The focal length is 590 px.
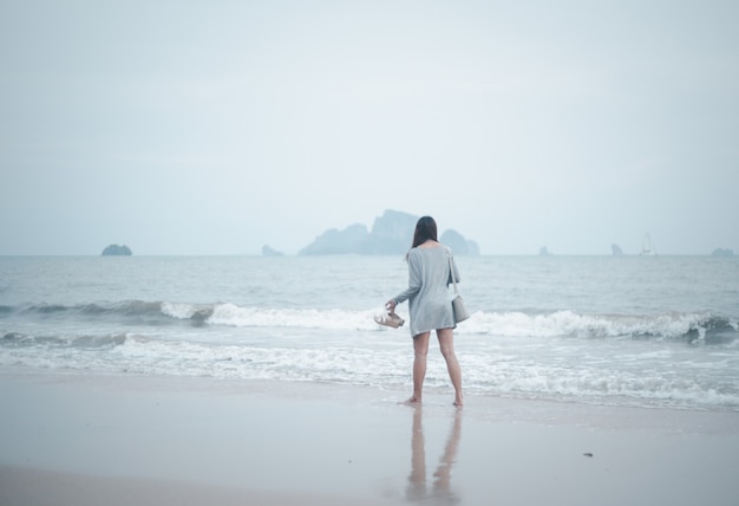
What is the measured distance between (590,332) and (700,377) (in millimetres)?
6423

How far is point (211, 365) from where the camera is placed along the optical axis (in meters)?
9.39

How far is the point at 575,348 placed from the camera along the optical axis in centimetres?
1177

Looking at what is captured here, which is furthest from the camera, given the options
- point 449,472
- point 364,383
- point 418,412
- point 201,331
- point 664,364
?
point 201,331

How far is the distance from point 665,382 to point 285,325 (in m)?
11.2

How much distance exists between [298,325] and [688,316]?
1023 cm

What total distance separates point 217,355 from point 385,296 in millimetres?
19430

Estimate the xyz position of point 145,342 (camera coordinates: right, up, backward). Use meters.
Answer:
(-4.52, -1.80, -11.92)

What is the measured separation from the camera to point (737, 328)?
14352 mm

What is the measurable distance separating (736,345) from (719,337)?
1548 mm

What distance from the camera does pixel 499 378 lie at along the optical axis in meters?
8.19

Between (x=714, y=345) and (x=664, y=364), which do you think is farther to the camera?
(x=714, y=345)

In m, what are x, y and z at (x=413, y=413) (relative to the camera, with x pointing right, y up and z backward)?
(0.45, -1.63, -6.00)

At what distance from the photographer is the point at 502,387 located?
25.0ft

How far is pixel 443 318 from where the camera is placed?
626cm

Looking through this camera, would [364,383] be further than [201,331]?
No

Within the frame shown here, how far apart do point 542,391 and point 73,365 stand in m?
7.16

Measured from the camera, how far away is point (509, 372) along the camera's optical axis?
28.5 ft

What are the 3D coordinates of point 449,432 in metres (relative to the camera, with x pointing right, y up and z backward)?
(0.71, -1.60, -5.27)

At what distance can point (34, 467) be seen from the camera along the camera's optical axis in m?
4.23

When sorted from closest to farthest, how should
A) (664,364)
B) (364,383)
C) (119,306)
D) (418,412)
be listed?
(418,412)
(364,383)
(664,364)
(119,306)

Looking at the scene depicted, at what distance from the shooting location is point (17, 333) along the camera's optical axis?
1359cm
